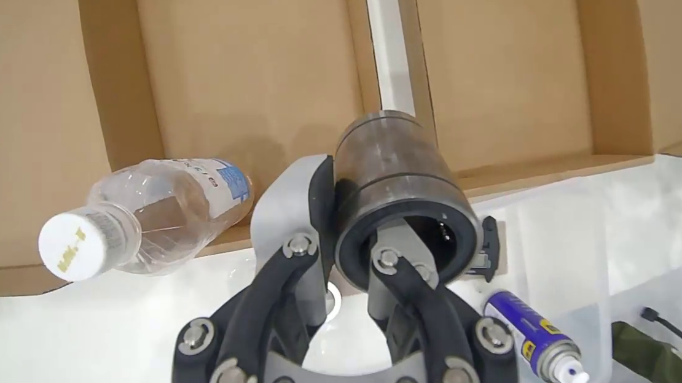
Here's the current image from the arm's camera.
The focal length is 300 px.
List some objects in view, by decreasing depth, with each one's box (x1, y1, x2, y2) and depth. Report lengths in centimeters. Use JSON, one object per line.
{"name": "black plastic part", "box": [466, 216, 501, 282], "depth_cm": 31.3}
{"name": "clear plastic bottle", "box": [38, 159, 253, 281], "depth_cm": 14.4}
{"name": "black plastic part", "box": [338, 199, 477, 290], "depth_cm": 11.5}

